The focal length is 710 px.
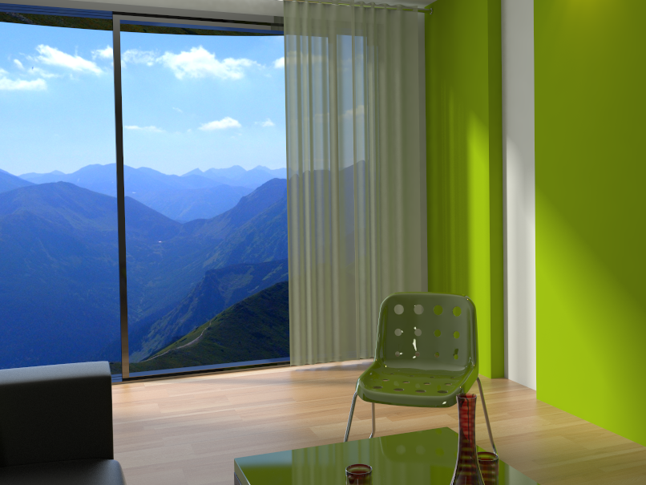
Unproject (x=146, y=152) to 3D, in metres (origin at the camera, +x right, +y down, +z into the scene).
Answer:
(-2.65, -1.35, 10.74)

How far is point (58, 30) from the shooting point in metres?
10.2

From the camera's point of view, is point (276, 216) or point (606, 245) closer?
point (606, 245)

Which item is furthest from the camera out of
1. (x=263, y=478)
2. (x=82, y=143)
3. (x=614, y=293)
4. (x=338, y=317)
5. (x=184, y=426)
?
(x=82, y=143)

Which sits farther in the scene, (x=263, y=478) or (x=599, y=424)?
(x=599, y=424)

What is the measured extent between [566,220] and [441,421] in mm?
1286

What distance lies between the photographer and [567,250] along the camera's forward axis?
3.84m

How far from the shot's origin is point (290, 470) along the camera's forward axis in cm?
230

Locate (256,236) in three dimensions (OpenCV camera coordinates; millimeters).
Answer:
(-1024, -90, 11093)

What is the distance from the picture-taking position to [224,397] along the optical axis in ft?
14.4

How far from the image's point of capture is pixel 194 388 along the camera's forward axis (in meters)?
4.61

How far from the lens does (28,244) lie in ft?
33.6

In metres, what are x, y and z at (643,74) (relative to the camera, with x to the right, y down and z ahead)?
(1.50, -0.79, 3.25)

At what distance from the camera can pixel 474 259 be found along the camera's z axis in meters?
4.78

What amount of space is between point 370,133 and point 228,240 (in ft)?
20.6

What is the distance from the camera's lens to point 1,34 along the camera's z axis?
32.6 feet

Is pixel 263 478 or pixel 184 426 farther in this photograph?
pixel 184 426

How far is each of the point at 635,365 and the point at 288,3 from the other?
320 centimetres

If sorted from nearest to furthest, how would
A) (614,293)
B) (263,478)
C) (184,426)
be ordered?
(263,478) → (614,293) → (184,426)

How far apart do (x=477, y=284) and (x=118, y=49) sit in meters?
2.84

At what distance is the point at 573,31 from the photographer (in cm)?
371

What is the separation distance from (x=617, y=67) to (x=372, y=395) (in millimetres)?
1995

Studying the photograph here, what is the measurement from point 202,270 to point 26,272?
2.46 meters
